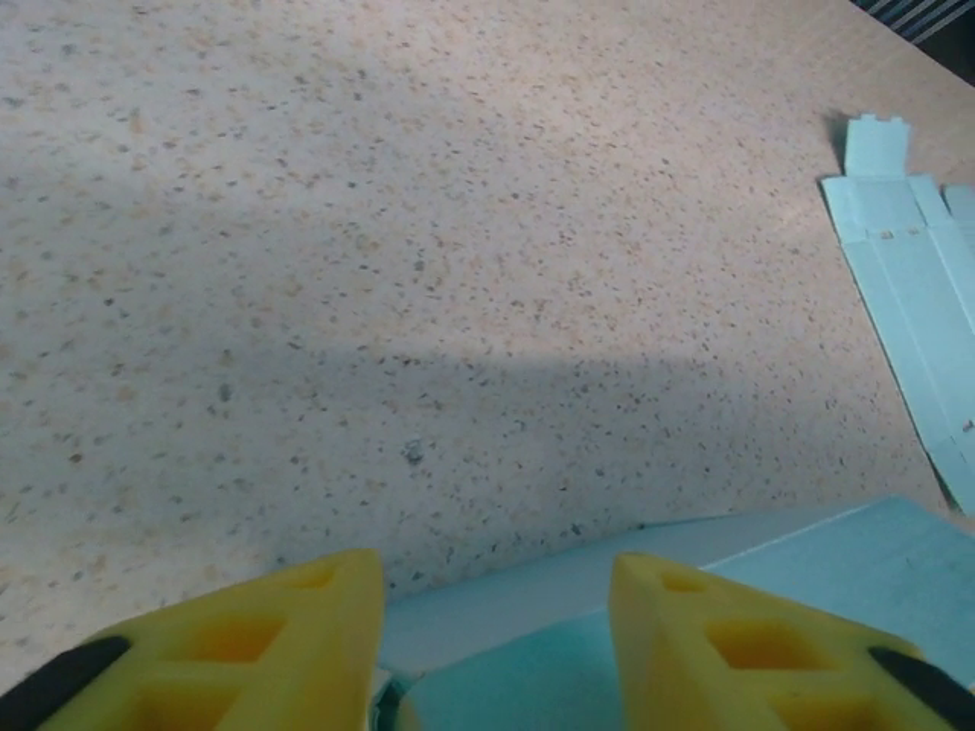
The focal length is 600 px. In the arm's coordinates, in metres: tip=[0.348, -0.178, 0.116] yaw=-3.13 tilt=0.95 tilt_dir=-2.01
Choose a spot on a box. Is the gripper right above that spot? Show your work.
Box: pixel (526, 670)
Spot straight below the gripper: (316, 578)
Offset right in the picture ≈ 0.004 m
Offset up in the picture ≈ -0.013 m
Picture right, in the arm's axes = (cos(yaw), sin(yaw)) = (cos(-3.13), sin(-3.13)) = (-1.000, -0.012)
Picture up, in the arm's axes = (-sin(yaw), cos(yaw)) = (0.012, -1.000)
Move = offset right × picture right + offset up × picture up = 0.004 × (-1.000, -0.012) + (-0.013) × (0.012, -1.000) = (-0.004, 0.013) m
New position = tip + move = (0.348, -0.178) + (-0.004, 0.013) = (0.344, -0.165) m
Distance to move = √((-0.004)² + 0.013²) = 0.014 m
Lined up (within 0.02 m)? 0.014 < 0.02, so yes
